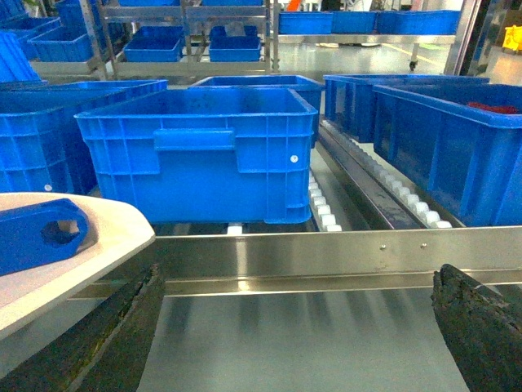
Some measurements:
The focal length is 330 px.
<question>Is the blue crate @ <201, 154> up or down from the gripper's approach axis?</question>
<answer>down</answer>
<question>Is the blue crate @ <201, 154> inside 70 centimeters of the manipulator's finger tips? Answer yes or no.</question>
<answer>yes</answer>
